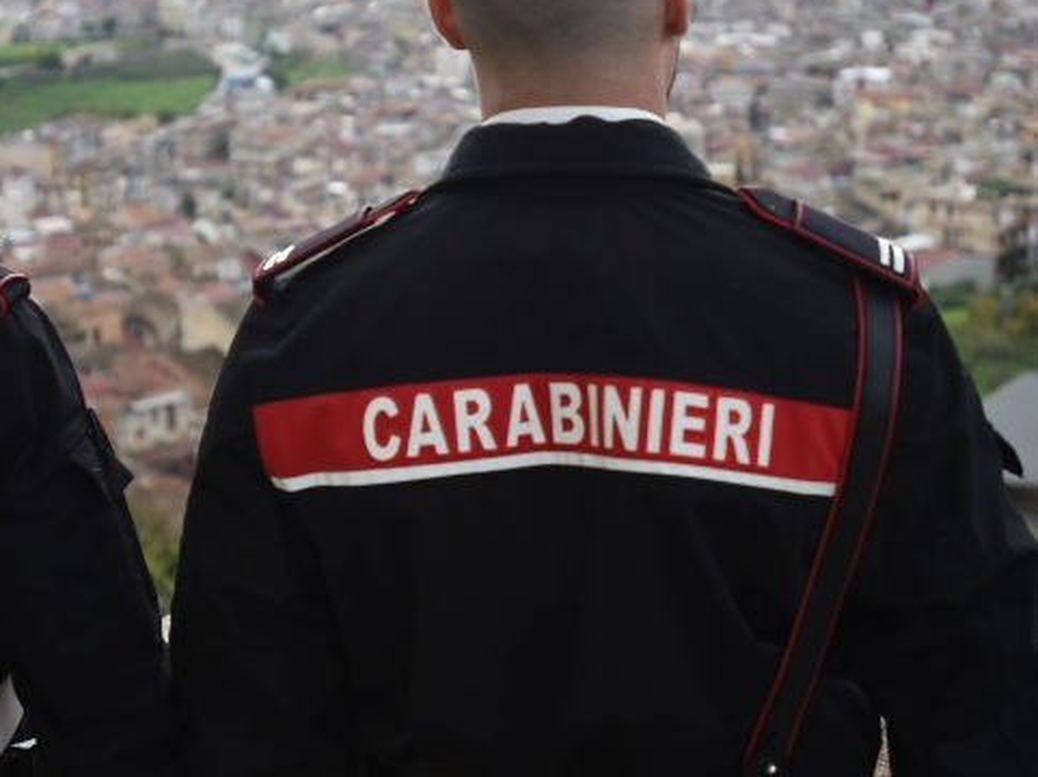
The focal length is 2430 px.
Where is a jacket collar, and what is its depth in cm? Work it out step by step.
Position in the image: (575, 152)
Edges: (454, 152), (700, 158)
Size in pixels = sqrt((700 - 454)**2 + (158 - 152)**2) = 246 px
True size ~ 16.9 cm
Depth = focal length * true size / size in pixels = 2430 * 16.9 / 246 = 166.9 cm
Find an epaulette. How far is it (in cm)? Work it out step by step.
Position in the image: (838, 238)
Edges: (741, 188), (924, 290)
Size in pixels = sqrt((924 - 741)**2 + (290 - 188)**2) = 210 px
True size ~ 14.3 cm
Depth = focal length * true size / size in pixels = 2430 * 14.3 / 210 = 165.5 cm
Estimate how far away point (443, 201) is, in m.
1.720
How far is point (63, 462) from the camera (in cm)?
185.7
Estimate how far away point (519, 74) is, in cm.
169.2
